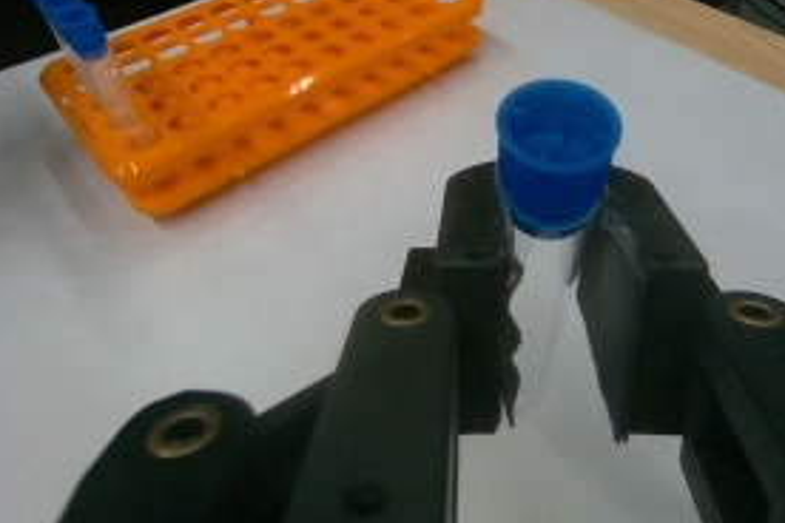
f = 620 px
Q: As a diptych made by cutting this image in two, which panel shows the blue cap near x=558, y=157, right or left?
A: right
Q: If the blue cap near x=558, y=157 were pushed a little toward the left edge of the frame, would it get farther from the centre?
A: no
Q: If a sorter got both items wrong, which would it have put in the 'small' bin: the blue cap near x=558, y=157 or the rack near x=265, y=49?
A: the rack
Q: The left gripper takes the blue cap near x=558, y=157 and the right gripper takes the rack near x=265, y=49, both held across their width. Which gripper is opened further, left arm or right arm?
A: right arm
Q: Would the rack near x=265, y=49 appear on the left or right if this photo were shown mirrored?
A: right
